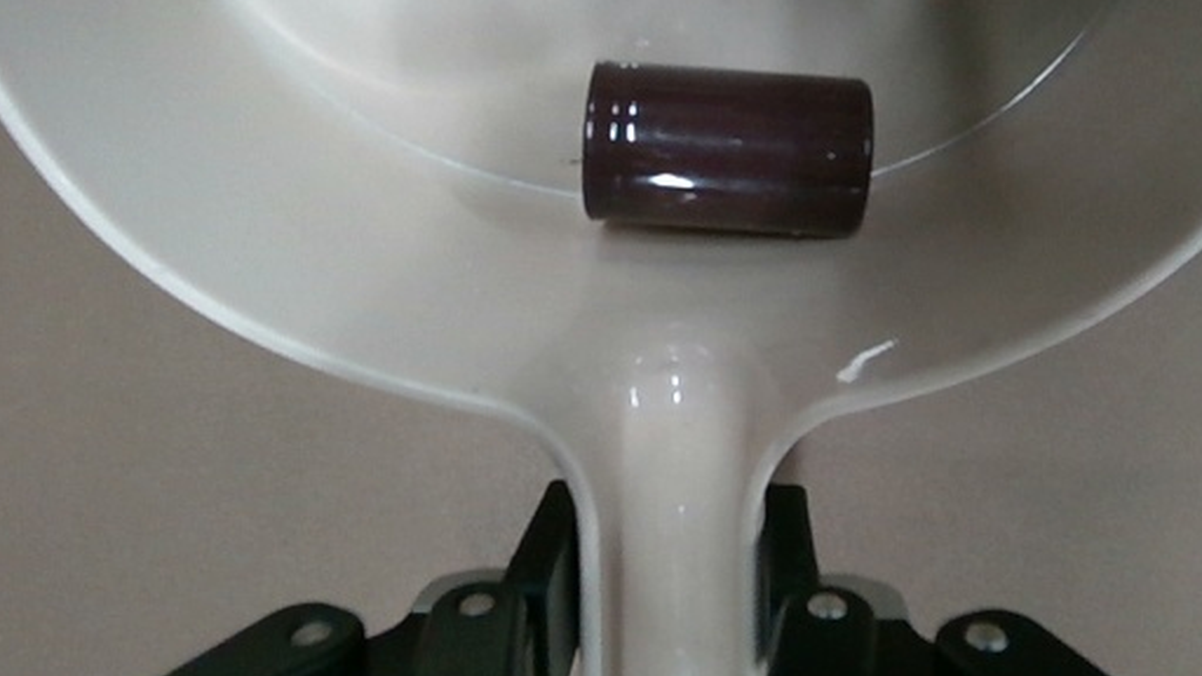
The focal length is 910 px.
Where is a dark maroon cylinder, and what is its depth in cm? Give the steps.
Pixel: (731, 151)
Endpoints: (583, 144), (872, 161)
Apparent size = sqrt((872 - 583)^2 + (161 - 144)^2) = 289 px
Real size ≈ 5.1 cm
Depth = focal length * real size / apparent size = 910 * 5.1 / 289 = 16.1 cm
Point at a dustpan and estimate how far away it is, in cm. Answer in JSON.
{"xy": [325, 5], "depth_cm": 17.4}
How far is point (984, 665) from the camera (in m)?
0.10
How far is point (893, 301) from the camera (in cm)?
16.0
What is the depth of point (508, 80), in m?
0.18
